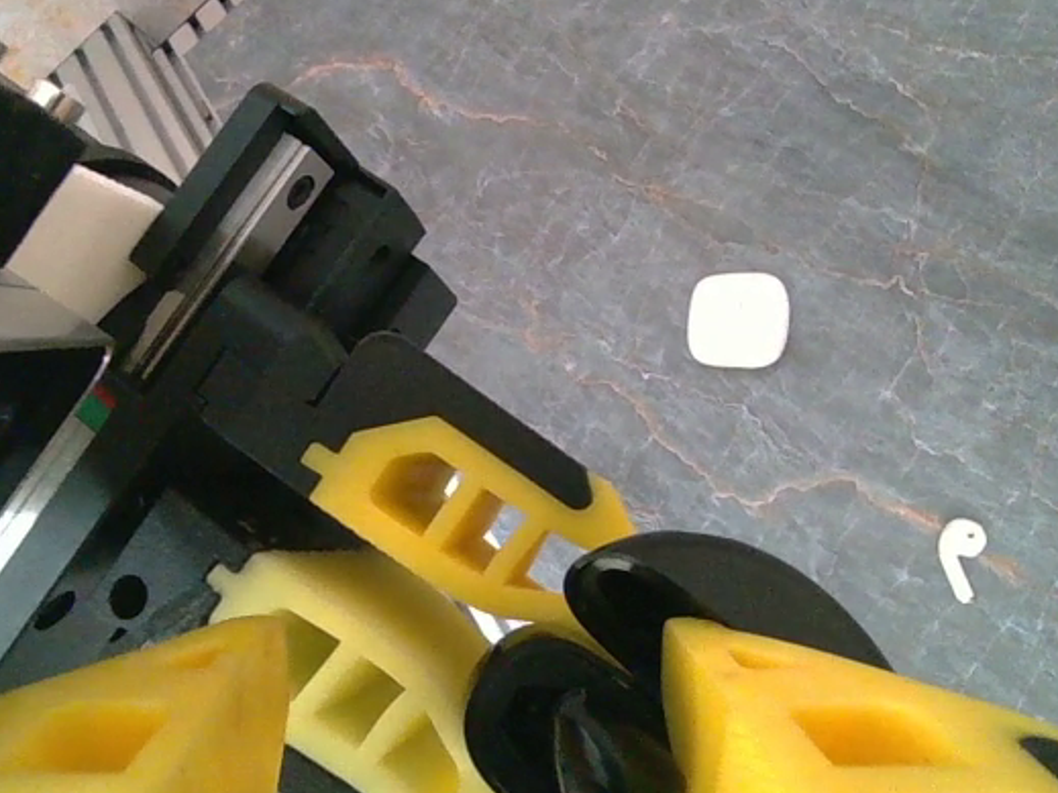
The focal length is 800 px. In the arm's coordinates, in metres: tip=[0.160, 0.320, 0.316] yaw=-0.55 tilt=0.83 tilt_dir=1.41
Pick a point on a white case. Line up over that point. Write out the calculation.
White case: at (736, 319)
Where the gripper would land: (498, 648)
Offset right in the image ≈ 0.018 m
Offset up in the image ≈ 0.128 m
Image right, in the arm's axes = (cos(yaw), sin(yaw)) = (cos(-0.55), sin(-0.55)) = (0.853, -0.523)
Image up, in the arm's axes = (-sin(yaw), cos(yaw)) = (0.523, 0.853)
Move = offset right × image right + offset up × image up = 0.018 × (0.853, -0.523) + 0.128 × (0.523, 0.853) = (0.082, 0.100) m
Target = tip + move = (0.160, 0.320) + (0.082, 0.100) = (0.242, 0.420) m
Distance to move = √(0.082² + 0.100²) = 0.129 m
Already lined up (within 0.02 m)? 0.129 ≥ 0.02, so no
